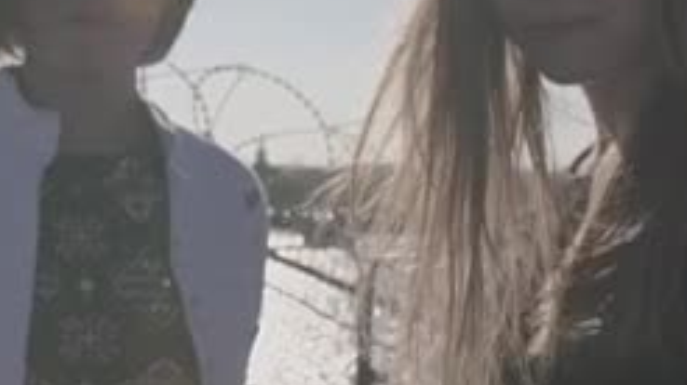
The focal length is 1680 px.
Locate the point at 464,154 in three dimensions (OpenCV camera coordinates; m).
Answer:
(0.16, -0.05, 2.21)

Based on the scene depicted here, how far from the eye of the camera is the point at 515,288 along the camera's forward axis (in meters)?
2.13

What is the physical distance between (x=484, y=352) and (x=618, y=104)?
34 centimetres

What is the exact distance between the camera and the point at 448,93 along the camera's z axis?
7.18 ft

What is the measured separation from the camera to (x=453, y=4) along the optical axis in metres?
2.13

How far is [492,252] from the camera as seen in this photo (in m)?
2.19

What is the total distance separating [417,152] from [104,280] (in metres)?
0.49

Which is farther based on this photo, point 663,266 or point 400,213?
point 400,213

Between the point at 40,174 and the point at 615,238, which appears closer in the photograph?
the point at 615,238

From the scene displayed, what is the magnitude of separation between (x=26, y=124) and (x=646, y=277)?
0.99 meters

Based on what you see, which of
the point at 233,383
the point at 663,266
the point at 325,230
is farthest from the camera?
the point at 325,230

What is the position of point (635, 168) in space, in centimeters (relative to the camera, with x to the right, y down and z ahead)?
(32, -3, 189)

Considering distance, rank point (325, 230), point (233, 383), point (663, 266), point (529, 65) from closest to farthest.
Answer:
point (663, 266)
point (529, 65)
point (233, 383)
point (325, 230)

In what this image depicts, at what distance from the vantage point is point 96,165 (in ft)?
8.01

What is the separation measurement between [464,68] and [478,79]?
0.08 feet

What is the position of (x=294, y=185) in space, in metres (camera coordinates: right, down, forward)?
(-0.11, -0.02, 3.68)

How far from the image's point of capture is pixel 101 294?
2395 mm

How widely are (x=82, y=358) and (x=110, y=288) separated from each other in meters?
0.12

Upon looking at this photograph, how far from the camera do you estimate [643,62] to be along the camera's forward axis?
197cm

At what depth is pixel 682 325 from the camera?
1.70 meters

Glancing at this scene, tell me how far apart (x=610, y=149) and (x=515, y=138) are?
17cm

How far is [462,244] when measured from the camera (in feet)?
7.28
